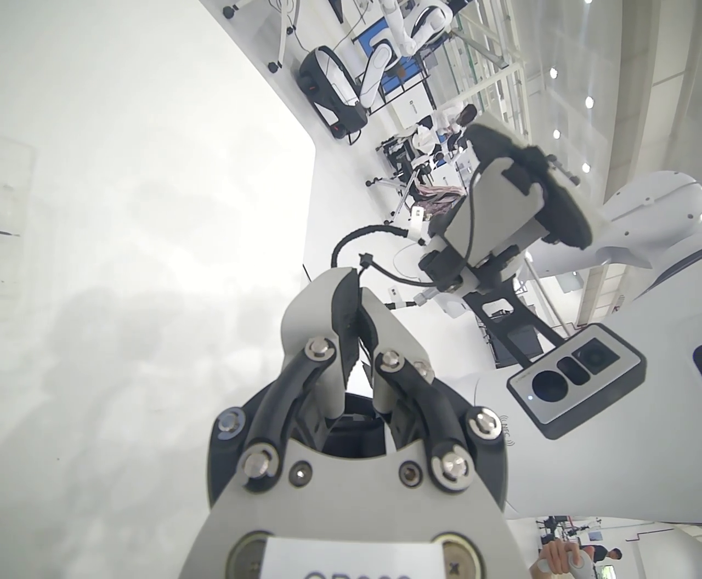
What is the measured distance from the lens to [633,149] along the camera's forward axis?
3.46 m

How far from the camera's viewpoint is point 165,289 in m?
0.22

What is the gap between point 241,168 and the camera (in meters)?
0.35

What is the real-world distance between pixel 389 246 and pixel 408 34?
180.5cm

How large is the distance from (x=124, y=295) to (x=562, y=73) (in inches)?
244.56

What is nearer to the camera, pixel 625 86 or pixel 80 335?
pixel 80 335

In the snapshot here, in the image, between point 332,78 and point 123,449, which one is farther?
point 332,78

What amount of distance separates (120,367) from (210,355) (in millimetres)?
68

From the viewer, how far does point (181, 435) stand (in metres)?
0.19

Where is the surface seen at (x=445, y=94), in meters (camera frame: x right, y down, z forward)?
(1.741, -3.903, 5.060)

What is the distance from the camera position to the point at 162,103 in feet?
0.87

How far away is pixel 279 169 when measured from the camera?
0.42 metres

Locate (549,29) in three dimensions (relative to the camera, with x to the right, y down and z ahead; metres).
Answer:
(2.971, -4.051, 3.614)

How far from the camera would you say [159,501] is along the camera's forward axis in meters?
0.17

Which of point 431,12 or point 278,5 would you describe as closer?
point 431,12

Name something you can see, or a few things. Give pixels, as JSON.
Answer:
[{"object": "thin black zip tie", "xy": [351, 237]}]

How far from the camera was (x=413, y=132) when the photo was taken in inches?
128.62

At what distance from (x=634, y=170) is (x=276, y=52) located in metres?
5.09
